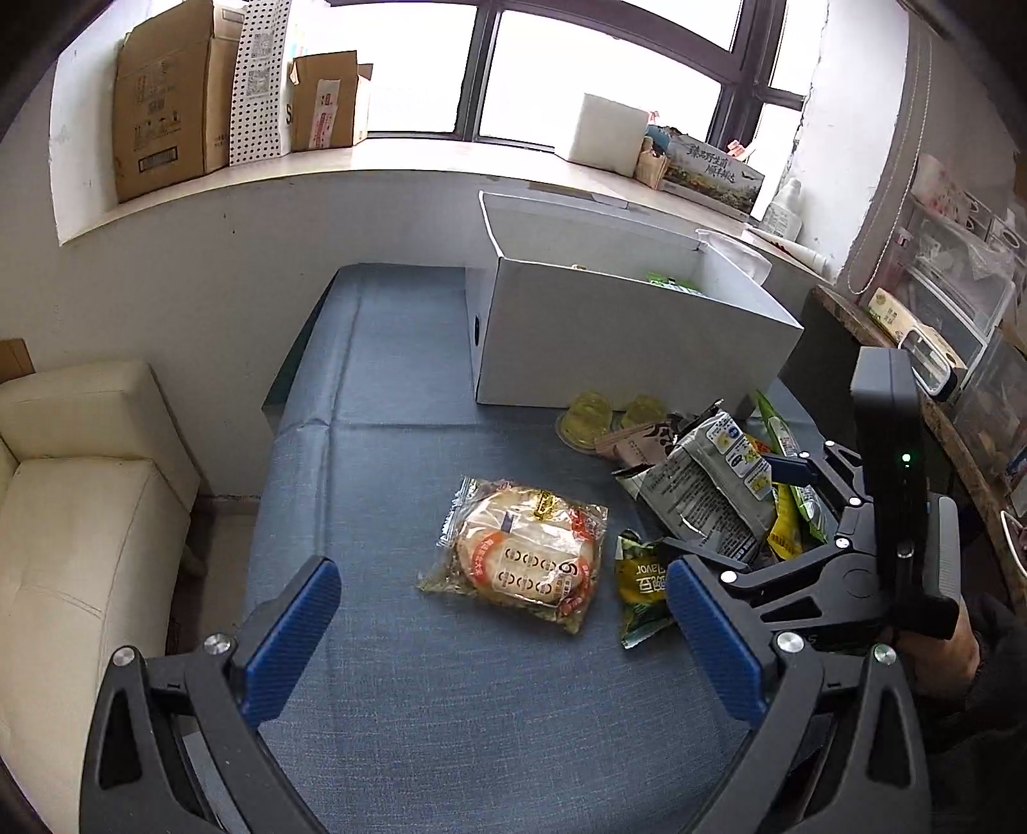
Would the gripper, opening to 7.2 cm, be wide enough for the round bread packet? Format: JSON
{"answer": false}
Toward the white box near (630, 347), how far does the round bread packet near (524, 552) need to go in each camera direction: left/right, up/down, forward/back? Answer in cm. Count right and up and forward as positive. Format: JSON
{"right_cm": 8.2, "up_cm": 13.0, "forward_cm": 7.0}
